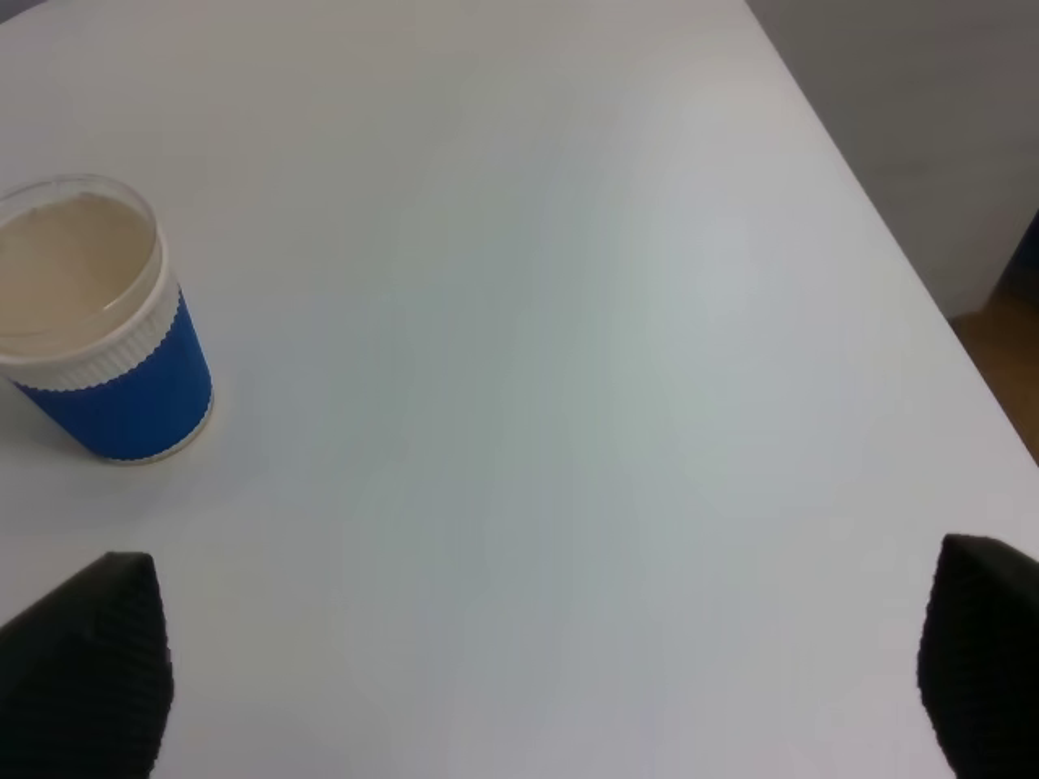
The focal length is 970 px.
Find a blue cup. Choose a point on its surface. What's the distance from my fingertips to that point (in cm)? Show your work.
Where the fingertips would meet: pixel (554, 646), depth ≈ 12.0 cm
Blue cup: pixel (103, 325), depth ≈ 33.4 cm
Forward = object depth − fingertip depth = 33.4 − 12.0 = 21.4 cm
Right of the fingertips ≈ -14.4 cm
Down from the fingertips ≈ -5.4 cm
Total distance = √(forward² + right² + down²) = √(21.4² + (-14.4)² + (-5.4)²) = 26.4 cm
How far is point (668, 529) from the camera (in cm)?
38.4
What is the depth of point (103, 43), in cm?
58.6
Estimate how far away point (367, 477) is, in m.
0.402
